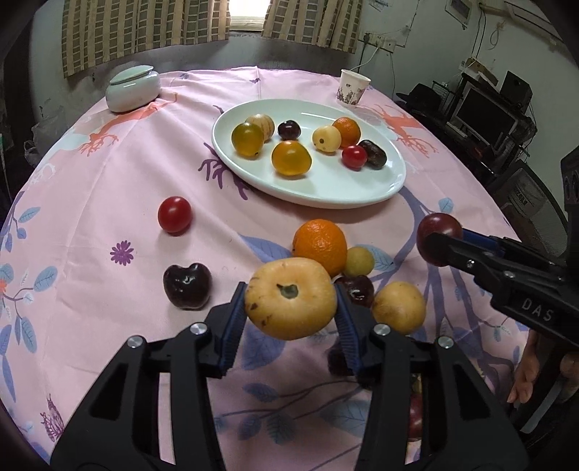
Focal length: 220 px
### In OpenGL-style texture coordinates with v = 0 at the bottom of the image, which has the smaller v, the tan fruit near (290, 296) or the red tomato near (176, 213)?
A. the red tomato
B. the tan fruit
B

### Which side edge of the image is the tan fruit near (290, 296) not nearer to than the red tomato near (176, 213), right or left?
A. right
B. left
B

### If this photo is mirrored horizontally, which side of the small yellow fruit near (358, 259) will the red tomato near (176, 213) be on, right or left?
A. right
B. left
A

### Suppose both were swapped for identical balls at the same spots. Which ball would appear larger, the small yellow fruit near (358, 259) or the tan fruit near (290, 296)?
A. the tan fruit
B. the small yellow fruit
A

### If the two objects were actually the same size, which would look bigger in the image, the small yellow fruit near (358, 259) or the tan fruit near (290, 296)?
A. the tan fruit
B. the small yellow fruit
A

